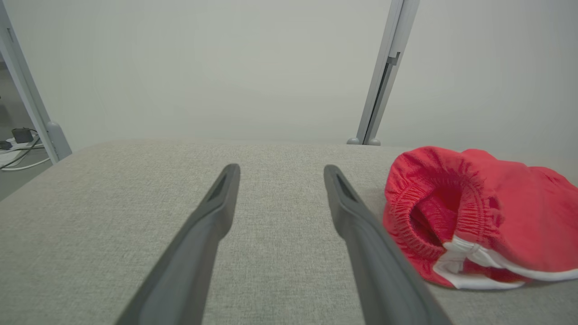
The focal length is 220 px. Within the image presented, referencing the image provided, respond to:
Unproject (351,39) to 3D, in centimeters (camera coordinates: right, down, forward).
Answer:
(16.4, -30.7, 57.6)

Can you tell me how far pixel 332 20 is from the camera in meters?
0.55

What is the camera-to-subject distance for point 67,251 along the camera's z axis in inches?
7.32

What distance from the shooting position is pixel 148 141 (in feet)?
1.27

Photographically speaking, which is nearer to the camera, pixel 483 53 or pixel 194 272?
pixel 194 272

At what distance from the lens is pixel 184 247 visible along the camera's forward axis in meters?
0.06

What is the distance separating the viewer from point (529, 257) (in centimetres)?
15.8

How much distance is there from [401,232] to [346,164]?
0.16 m

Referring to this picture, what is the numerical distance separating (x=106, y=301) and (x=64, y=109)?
802 millimetres

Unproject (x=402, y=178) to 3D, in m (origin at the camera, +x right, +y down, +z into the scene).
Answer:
(0.112, 0.022, 0.217)

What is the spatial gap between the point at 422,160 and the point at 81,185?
0.39 meters

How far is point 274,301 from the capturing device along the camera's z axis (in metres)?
0.16

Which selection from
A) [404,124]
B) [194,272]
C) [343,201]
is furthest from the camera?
[404,124]

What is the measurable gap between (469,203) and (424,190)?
4.3 cm

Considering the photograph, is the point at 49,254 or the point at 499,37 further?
the point at 499,37

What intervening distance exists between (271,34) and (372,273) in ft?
2.03

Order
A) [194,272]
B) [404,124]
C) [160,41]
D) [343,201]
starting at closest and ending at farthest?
[194,272]
[343,201]
[160,41]
[404,124]

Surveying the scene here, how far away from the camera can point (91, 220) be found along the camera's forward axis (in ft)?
0.71

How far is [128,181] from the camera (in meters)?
0.28

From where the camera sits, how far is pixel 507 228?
0.18 metres

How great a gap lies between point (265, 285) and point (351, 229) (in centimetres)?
13.2

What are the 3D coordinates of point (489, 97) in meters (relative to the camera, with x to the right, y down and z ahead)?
(0.614, -0.180, 0.658)
